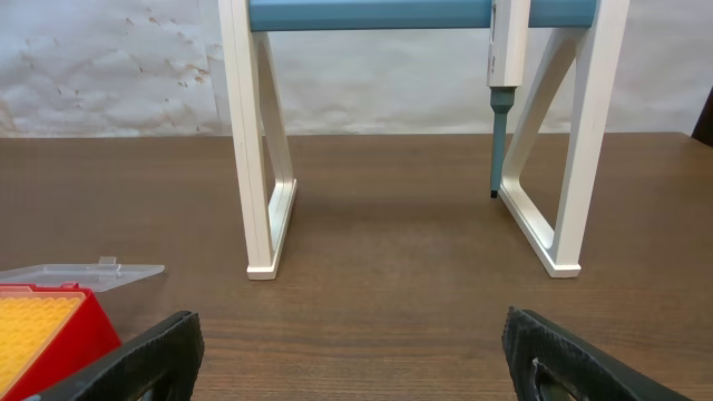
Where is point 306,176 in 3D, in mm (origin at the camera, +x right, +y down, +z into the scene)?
(-66, -38, 516)

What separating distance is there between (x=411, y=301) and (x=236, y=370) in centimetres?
15.4

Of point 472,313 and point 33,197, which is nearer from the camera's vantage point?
point 472,313

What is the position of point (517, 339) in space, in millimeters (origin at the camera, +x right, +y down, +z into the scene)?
(43, 36, 95)

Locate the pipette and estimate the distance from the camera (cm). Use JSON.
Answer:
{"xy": [509, 45], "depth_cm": 25.6}

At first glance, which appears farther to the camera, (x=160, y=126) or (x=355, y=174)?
(x=160, y=126)

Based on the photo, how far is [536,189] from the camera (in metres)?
0.479

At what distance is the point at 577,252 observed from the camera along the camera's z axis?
336 millimetres

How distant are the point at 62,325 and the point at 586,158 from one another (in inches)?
16.03

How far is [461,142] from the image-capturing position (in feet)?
1.978

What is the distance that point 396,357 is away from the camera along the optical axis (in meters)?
0.281

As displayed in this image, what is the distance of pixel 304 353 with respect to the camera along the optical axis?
0.285 m

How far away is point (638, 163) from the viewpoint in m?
0.532

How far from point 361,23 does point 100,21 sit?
19.39 inches

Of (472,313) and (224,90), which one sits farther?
(224,90)

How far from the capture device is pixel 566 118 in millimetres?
623

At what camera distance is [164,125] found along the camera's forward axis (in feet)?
2.066

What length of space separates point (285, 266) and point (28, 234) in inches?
12.11
